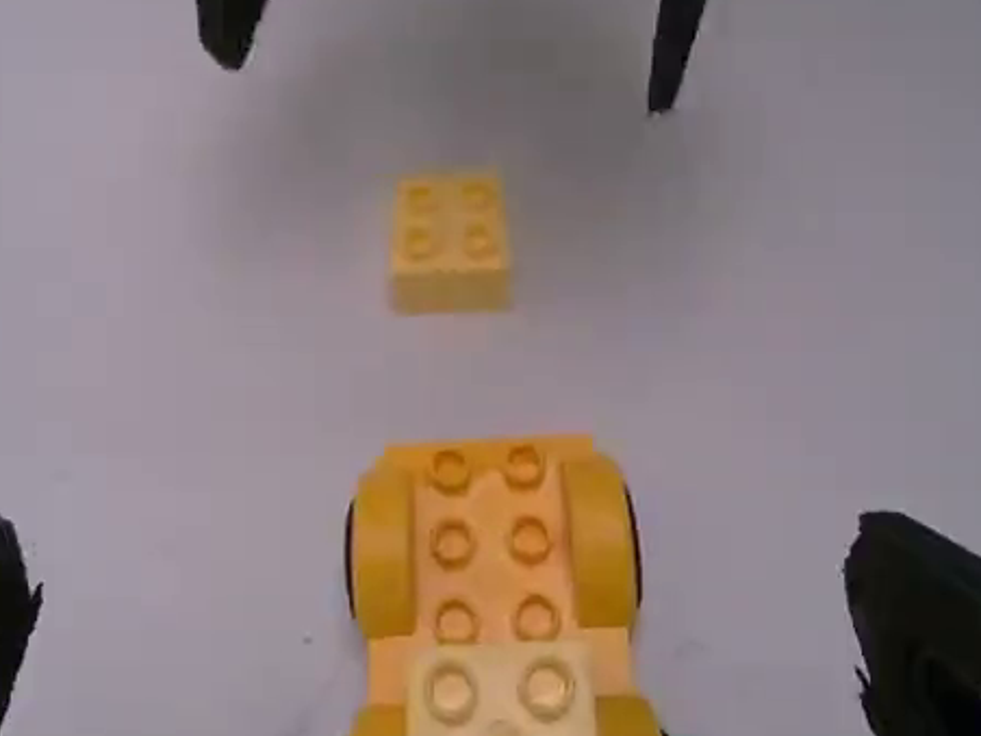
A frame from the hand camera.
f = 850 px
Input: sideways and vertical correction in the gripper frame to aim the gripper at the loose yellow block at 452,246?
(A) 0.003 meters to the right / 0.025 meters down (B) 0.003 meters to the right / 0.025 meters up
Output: A
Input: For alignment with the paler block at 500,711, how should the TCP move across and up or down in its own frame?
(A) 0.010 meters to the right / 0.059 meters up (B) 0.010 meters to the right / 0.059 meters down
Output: B
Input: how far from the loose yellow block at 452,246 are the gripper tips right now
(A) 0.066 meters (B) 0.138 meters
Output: B
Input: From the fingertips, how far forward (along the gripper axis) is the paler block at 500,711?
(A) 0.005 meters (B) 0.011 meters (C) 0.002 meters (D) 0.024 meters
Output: D
